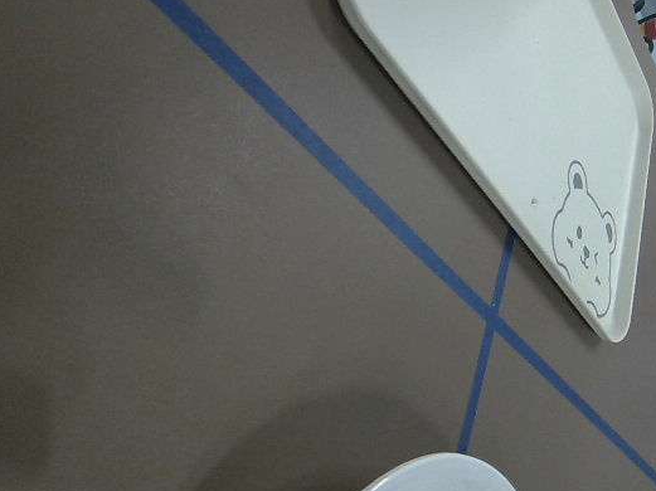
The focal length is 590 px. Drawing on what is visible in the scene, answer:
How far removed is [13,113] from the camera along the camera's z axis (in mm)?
166

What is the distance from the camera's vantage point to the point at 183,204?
8.06 inches

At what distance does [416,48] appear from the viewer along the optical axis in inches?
12.30

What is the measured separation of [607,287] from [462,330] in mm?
218

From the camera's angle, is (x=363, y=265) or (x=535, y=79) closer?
(x=363, y=265)

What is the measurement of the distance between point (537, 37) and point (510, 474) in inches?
11.80

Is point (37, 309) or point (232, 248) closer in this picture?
point (37, 309)

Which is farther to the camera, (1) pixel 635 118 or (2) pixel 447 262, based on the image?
(1) pixel 635 118

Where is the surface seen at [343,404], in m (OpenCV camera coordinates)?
(0.007, 0.069, 0.256)

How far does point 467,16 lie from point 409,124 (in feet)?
0.324

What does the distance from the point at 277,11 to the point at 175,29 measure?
0.054 m

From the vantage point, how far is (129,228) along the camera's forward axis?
0.190 m

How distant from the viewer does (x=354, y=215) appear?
10.62 inches

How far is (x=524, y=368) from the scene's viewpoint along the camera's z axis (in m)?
0.378

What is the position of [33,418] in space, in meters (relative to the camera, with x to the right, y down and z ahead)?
(-0.083, 0.049, 0.165)

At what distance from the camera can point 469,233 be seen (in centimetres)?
34.1

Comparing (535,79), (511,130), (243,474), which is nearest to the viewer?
(243,474)

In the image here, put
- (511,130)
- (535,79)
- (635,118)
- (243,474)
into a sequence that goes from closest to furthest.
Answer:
(243,474), (511,130), (535,79), (635,118)

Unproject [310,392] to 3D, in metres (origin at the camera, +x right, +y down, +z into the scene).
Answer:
(-0.007, 0.061, 0.242)

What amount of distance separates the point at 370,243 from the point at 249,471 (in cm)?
11.4

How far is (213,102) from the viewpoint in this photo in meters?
0.217

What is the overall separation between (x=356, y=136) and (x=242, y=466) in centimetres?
15.2

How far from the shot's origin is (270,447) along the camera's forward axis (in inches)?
8.85
